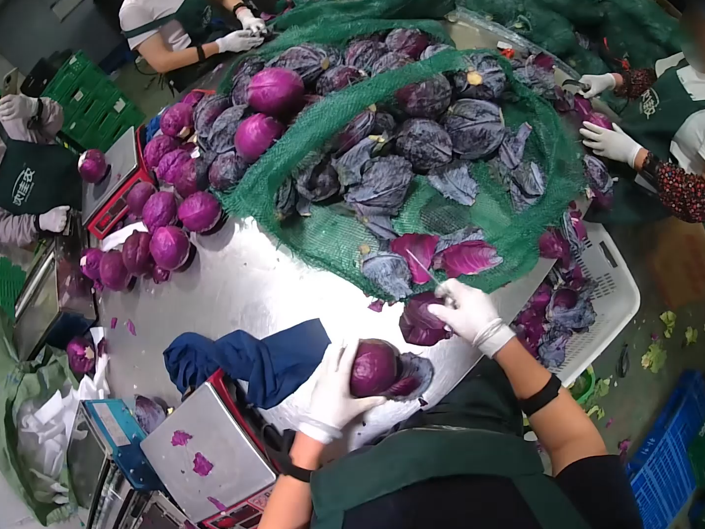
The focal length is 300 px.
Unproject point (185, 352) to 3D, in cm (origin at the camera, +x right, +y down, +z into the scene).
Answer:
(-37.9, 19.7, 59.1)

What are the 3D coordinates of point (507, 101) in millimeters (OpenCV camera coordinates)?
(408, -439, 648)

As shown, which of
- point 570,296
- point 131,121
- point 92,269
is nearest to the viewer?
point 92,269

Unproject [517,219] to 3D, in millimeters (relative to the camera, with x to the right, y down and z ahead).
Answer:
(339, -94, 555)

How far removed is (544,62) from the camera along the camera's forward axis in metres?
0.61

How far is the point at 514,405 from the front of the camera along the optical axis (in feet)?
1.57

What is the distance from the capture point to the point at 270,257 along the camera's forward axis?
2.085 ft

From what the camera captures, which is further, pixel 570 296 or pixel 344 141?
pixel 570 296

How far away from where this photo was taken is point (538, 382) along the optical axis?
1.080 ft

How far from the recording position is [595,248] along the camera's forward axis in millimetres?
789

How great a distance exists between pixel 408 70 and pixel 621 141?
0.55 metres

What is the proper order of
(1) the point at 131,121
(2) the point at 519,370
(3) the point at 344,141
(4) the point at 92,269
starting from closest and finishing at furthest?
(2) the point at 519,370
(3) the point at 344,141
(4) the point at 92,269
(1) the point at 131,121

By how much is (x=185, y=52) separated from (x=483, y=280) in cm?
115.8

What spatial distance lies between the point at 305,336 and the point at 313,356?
0.145ft

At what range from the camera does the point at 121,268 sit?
2.127 feet

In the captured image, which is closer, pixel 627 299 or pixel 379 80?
pixel 379 80

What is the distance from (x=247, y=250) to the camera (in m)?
0.65

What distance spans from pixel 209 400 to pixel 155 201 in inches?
19.24

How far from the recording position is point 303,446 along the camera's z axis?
1.222 feet

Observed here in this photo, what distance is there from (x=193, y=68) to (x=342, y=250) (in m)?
0.96

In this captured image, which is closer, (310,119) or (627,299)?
(310,119)

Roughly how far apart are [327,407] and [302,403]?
16.5 cm

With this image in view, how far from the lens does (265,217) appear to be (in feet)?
1.74
